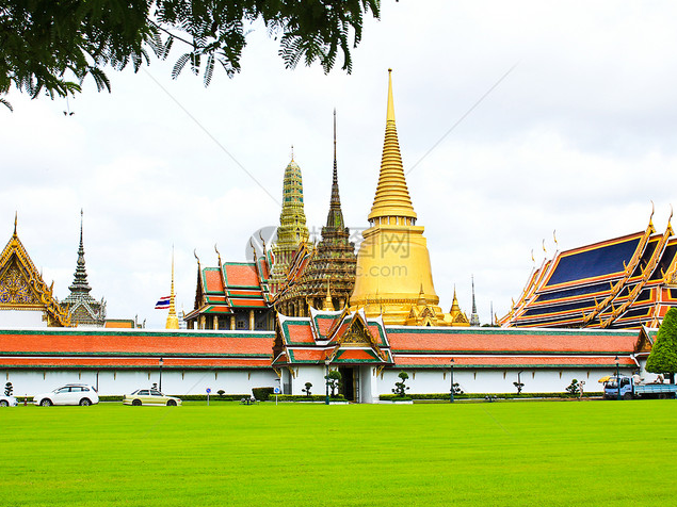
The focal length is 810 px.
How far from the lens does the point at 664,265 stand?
50.1 m

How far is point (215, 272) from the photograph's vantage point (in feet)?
212

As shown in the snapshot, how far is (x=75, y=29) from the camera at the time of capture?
3.82m

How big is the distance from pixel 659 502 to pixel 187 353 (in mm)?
33160

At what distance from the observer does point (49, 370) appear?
3600 centimetres

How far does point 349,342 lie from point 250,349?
5.44 metres

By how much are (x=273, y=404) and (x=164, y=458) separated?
22.9 meters

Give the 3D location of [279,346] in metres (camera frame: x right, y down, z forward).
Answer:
(-2.82, 4.48, 39.00)

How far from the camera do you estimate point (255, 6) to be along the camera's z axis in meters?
3.94

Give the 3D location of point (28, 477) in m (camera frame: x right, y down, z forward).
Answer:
(-3.20, 2.31, 8.34)

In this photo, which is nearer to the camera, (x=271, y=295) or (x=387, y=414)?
(x=387, y=414)

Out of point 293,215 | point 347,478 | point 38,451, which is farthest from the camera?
point 293,215

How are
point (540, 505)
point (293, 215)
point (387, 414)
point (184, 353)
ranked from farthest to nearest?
point (293, 215) > point (184, 353) > point (387, 414) > point (540, 505)

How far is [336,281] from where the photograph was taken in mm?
58753

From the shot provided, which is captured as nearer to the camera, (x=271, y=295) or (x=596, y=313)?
(x=596, y=313)

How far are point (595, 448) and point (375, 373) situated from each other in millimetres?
26925

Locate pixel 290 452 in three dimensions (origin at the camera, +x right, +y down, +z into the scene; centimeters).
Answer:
(-66, 274, 1119)

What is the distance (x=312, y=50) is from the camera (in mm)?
3790

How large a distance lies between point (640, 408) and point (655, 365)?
1499 centimetres

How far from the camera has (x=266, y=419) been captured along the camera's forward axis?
20151 mm

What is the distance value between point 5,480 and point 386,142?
48572mm

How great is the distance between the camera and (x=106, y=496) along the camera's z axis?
280 inches

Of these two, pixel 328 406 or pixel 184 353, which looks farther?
pixel 184 353
